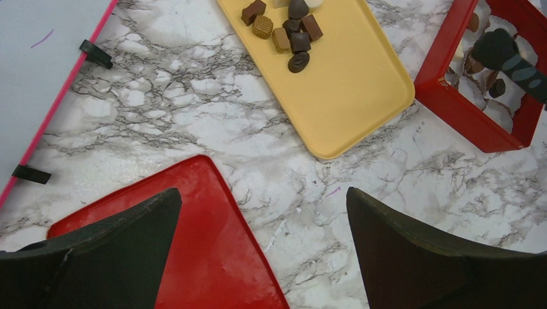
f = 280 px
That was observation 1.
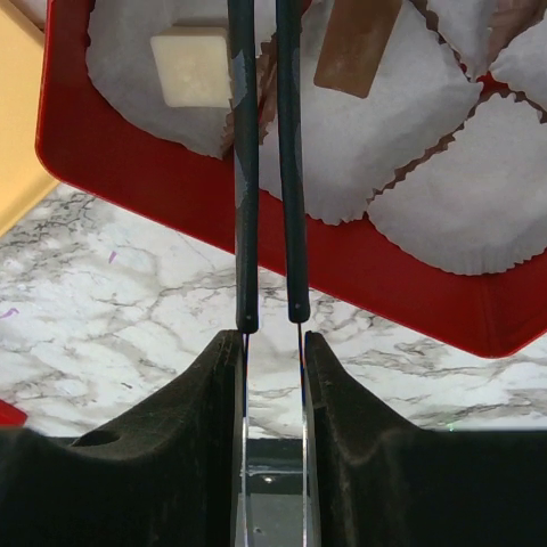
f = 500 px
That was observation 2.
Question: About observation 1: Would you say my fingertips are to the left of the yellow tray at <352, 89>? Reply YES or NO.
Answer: YES

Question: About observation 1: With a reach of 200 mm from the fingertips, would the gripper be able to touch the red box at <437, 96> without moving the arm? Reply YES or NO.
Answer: NO

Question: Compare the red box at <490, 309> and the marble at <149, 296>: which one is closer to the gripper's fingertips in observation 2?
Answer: red box

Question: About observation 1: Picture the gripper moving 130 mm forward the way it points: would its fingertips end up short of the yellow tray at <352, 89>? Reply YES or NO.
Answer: YES

